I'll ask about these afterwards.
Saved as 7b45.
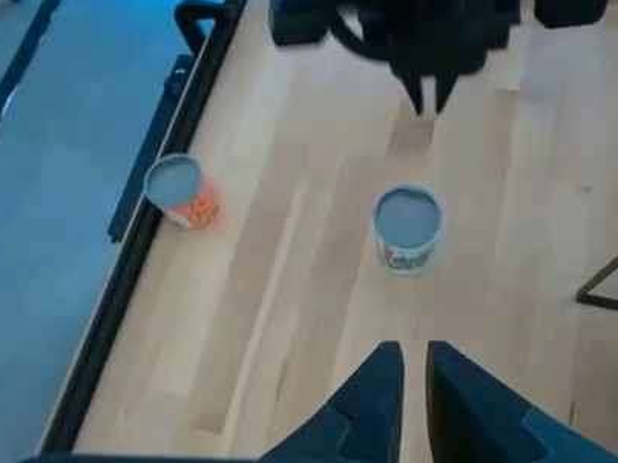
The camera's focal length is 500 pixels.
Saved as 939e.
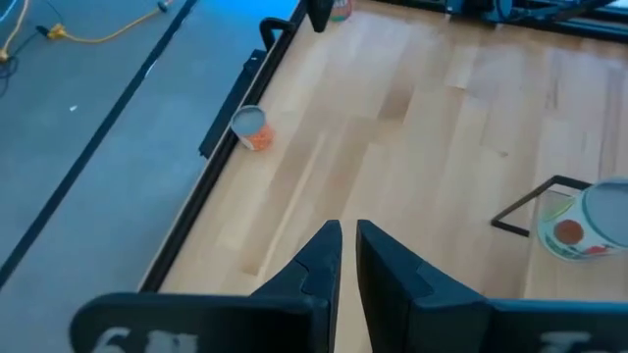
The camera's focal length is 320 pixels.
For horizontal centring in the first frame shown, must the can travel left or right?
Left
